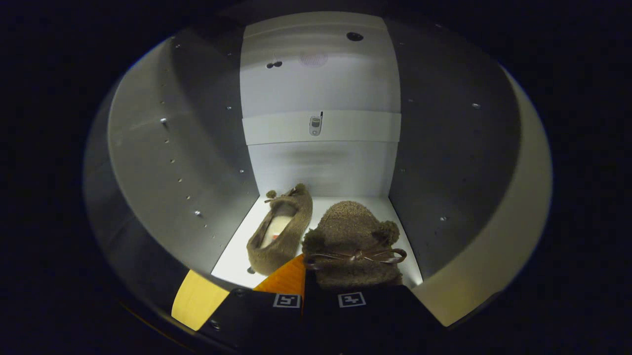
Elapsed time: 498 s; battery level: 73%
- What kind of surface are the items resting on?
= A flat white surface.
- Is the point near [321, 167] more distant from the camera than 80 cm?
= nope
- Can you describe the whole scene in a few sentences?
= A wide, fisheye view looks into a white-lined space with dark grey side panels. Two brown, fuzzy slipper-like items rest on a white surface, one showing its pale inside and the other with a bow-like tie. Dark gripper parts with black-and-white square markers appear at the bottom, along with some orange and yellow parts.
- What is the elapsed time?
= The elapsed time is 498 s.
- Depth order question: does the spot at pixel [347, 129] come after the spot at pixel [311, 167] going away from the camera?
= nope
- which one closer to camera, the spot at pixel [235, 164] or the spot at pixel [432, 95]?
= spot at pixel [432, 95]
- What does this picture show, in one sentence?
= A gripper's fisheye camera looks at a pair of brown, fuzzy slipper-like items on a white surface between dark side panels.
